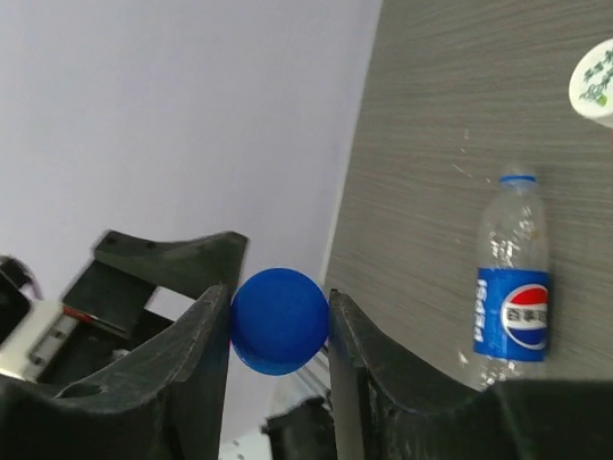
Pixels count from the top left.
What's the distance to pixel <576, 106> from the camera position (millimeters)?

193

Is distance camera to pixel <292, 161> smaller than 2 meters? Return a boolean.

True

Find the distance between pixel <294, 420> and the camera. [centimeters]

54.7

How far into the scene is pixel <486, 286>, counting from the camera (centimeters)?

43.2

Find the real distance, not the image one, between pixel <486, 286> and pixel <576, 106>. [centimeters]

26.3

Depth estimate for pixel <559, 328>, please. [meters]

0.426

